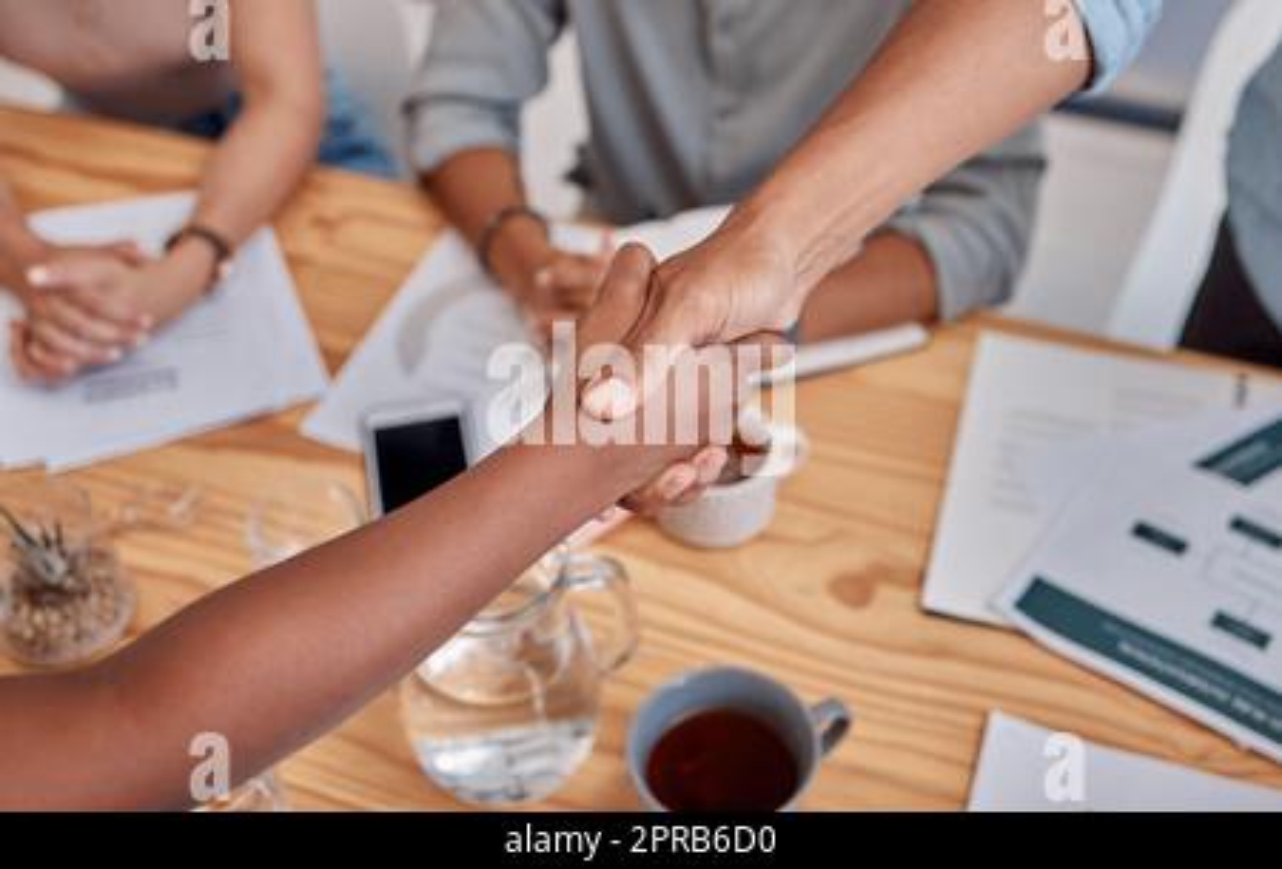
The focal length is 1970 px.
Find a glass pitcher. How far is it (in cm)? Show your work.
Location: (519, 685)
Opposite edges: (443, 787), (611, 559)
Span in the image = √((611 − 443)² + (787 − 559)²) = 283 px
True span ≈ 17.4 cm
Depth = focal length × true span / span in the image = 1970 × 17.4 / 283 = 121.1 cm
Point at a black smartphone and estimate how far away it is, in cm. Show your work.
Location: (414, 451)
Opposite edges: (371, 488), (465, 408)
Span in the image = √((465 − 371)² + (488 − 408)²) = 123 px
True span ≈ 8.4 cm
Depth = focal length × true span / span in the image = 1970 × 8.4 / 123 = 134.5 cm
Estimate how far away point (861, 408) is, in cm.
142.2
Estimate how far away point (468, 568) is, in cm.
107.1
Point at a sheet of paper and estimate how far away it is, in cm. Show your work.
Location: (1035, 425)
Opposite edges: (924, 588), (1146, 360)
Span in the image = √((1146 − 924)² + (588 − 360)²) = 318 px
True span ≈ 22.6 cm
Depth = focal length × true span / span in the image = 1970 × 22.6 / 318 = 140.0 cm
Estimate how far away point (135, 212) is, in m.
1.586
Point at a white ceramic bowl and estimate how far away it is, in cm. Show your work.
Location: (739, 500)
Opposite edges: (682, 542), (807, 443)
Span in the image = √((807 − 682)² + (542 − 443)²) = 159 px
True span ≈ 10.7 cm
Depth = focal length × true span / span in the image = 1970 × 10.7 / 159 = 132.6 cm
